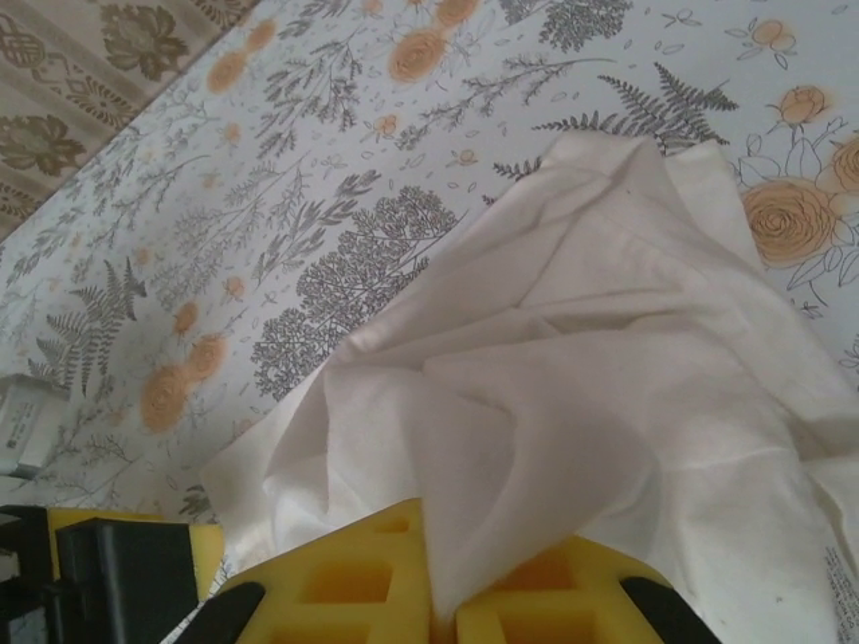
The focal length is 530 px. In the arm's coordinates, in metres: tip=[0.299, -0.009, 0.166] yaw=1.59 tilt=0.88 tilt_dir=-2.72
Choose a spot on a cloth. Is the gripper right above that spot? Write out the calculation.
Cloth: at (564, 322)
Where the gripper would land: (589, 515)
Error right in the image ≈ 0.002 m
Error up in the image ≈ 0.079 m
Image right, in the arm's axes = (cos(yaw), sin(yaw)) = (cos(1.59), sin(1.59)) = (-0.019, 1.000)
Image up, in the arm's axes = (-sin(yaw), cos(yaw)) = (-1.000, -0.019)
Move = error right × image right + error up × image up = 0.002 × (-0.019, 1.000) + 0.079 × (-1.000, -0.019) = (-0.079, 0.000) m
Goal = tip + move = (0.299, -0.009) + (-0.079, 0.000) = (0.220, -0.009) m
Length of the move = √((-0.079)² + 0.000²) = 0.079 m
Lined up (within 0.02 m)? 0.079 ≥ 0.02, so no
